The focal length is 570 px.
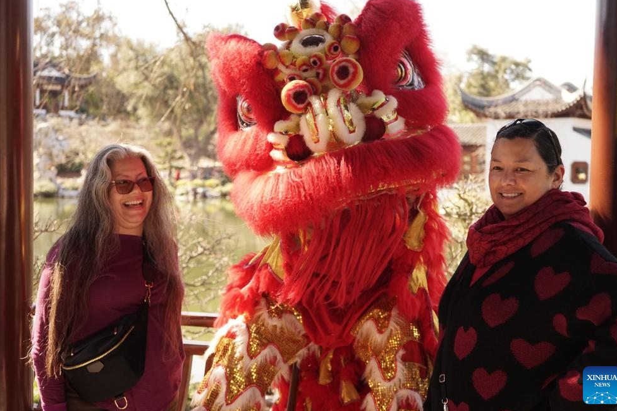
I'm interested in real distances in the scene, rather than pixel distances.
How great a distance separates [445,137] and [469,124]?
10.2 metres

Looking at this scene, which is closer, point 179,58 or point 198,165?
point 179,58

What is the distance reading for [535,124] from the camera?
1312 mm

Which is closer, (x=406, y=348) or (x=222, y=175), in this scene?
(x=406, y=348)

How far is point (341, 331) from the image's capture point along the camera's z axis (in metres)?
1.80

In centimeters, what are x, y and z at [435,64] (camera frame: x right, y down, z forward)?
(42, -47, 188)

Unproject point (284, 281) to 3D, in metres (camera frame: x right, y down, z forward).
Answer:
(-0.07, 0.24, 1.78)

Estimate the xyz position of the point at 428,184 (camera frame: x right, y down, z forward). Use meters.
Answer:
(0.36, -0.06, 1.72)

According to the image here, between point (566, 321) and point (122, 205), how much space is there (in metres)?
1.30

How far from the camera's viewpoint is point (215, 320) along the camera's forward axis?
223cm

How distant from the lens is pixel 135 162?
1.82 meters

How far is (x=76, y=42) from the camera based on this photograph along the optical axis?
5493 mm

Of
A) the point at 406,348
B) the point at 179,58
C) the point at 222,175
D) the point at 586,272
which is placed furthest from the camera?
the point at 222,175

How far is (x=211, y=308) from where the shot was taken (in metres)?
6.07

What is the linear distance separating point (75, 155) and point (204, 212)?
1.97 meters

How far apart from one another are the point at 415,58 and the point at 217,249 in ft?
11.8

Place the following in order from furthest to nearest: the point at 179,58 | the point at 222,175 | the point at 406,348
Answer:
the point at 222,175
the point at 179,58
the point at 406,348

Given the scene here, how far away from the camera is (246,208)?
1750 millimetres

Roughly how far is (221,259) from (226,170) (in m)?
3.34

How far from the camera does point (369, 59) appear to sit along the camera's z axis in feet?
5.63

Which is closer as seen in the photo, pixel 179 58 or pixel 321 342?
pixel 321 342

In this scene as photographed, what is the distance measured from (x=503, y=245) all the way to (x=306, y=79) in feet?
2.55

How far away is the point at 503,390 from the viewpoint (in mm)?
1261
